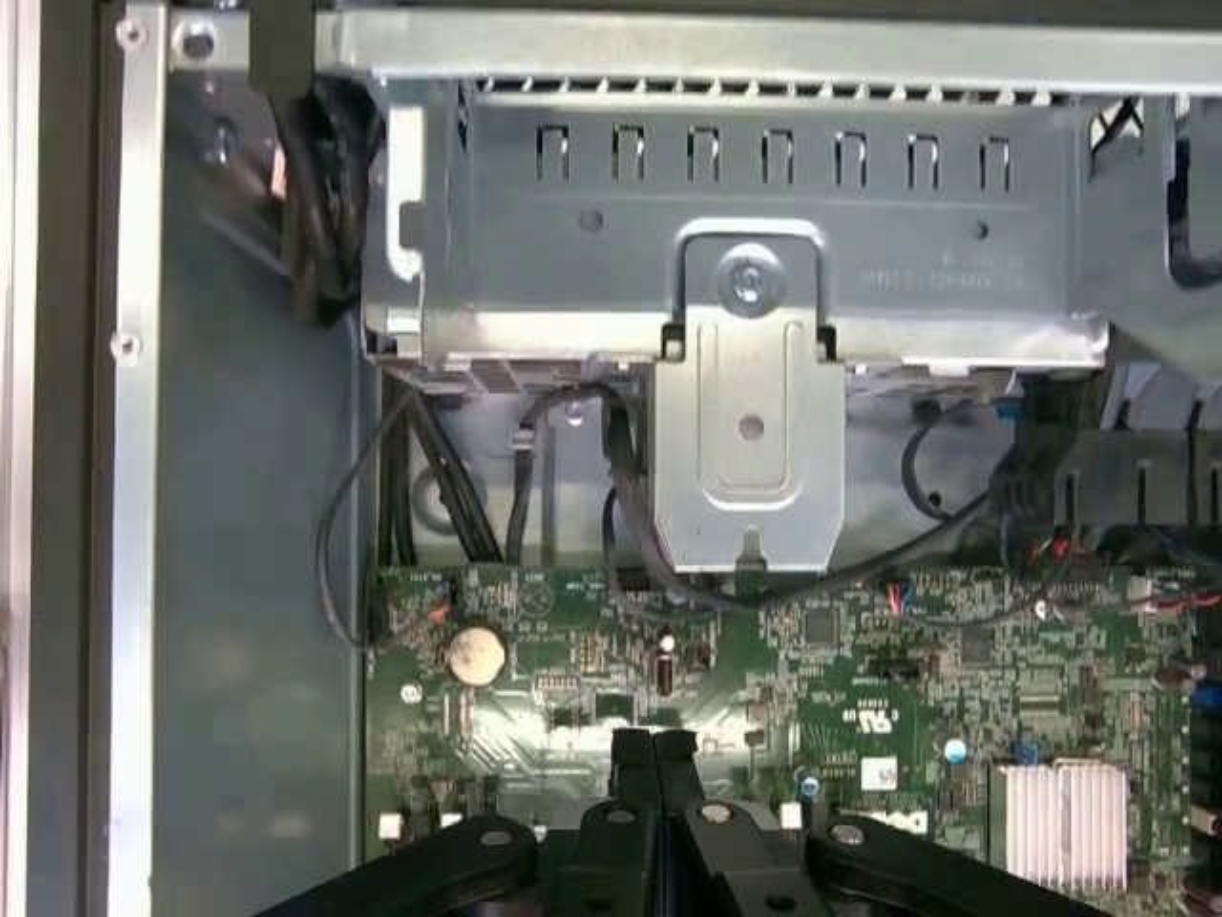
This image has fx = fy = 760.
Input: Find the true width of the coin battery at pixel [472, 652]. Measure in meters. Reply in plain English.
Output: The width of the coin battery at pixel [472, 652] is 0.020 meters.
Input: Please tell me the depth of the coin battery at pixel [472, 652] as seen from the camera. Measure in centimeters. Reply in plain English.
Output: The camera is separated from the coin battery at pixel [472, 652] by 26.3 centimeters.
